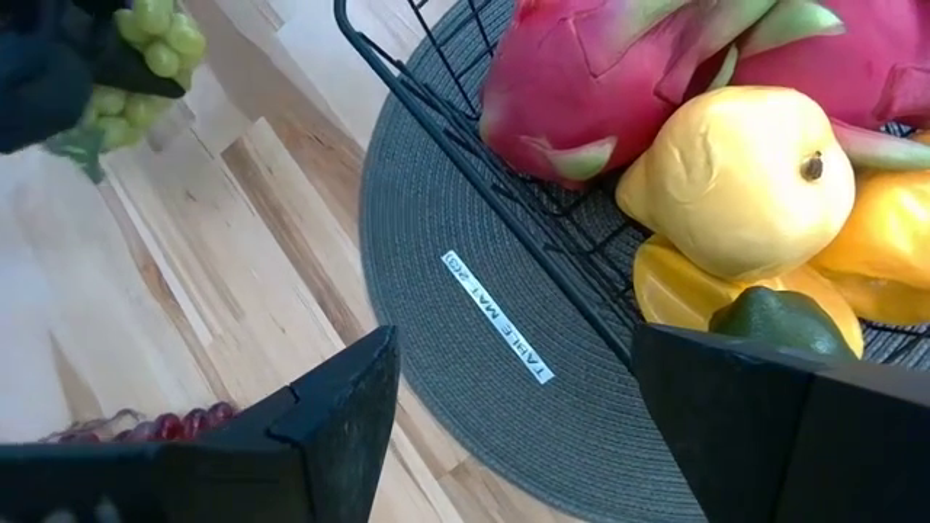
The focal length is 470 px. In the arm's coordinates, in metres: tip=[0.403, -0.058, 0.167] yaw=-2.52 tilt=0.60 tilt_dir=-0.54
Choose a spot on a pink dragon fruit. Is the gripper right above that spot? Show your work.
Pink dragon fruit: at (596, 63)
Where the gripper would land: (571, 348)
Gap right in the image ≈ 0.021 m
Gap up in the image ≈ 0.112 m
Image right, in the arm's axes = (cos(yaw), sin(yaw)) = (cos(-2.52), sin(-2.52)) = (-0.813, -0.582)
Image up, in the arm's axes = (-sin(yaw), cos(yaw)) = (0.582, -0.813)
Move = gap right · image right + gap up · image up = 0.021 · (-0.813, -0.582) + 0.112 · (0.582, -0.813) = (0.048, -0.103) m
New position = tip + move = (0.403, -0.058) + (0.048, -0.103) = (0.451, -0.161) m
Length of the move = √(0.048² + (-0.103)²) = 0.114 m
Lined up (within 0.02 m)? 0.114 ≥ 0.02, so no
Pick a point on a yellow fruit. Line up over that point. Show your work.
Yellow fruit: at (737, 186)
Where the gripper would land: (571, 348)
Gap right in the image ≈ 0.067 m
Gap up in the image ≈ 0.055 m
Image right, in the arm's axes = (cos(yaw), sin(yaw)) = (cos(-2.52), sin(-2.52)) = (-0.813, -0.582)
Image up, in the arm's axes = (-sin(yaw), cos(yaw)) = (0.582, -0.813)
Move = gap right · image right + gap up · image up = 0.067 · (-0.813, -0.582) + 0.055 · (0.582, -0.813) = (-0.022, -0.084) m
New position = tip + move = (0.403, -0.058) + (-0.022, -0.084) = (0.381, -0.142) m
Length of the move = √((-0.022)² + (-0.084)²) = 0.087 m
Already lined up (within 0.02 m)? 0.087 ≥ 0.02, so no
